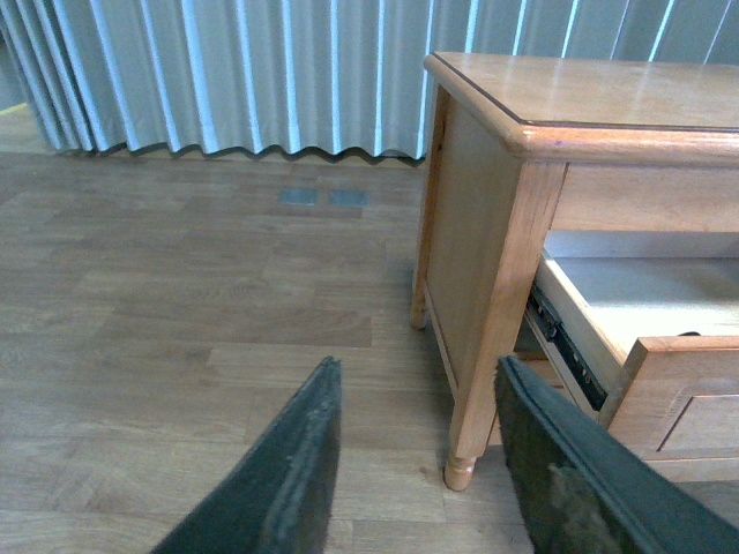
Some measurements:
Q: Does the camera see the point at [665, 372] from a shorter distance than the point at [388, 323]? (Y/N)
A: Y
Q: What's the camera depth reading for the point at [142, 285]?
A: 113.5 cm
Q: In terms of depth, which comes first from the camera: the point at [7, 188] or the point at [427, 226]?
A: the point at [427, 226]
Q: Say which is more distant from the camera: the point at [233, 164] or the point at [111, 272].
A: the point at [233, 164]
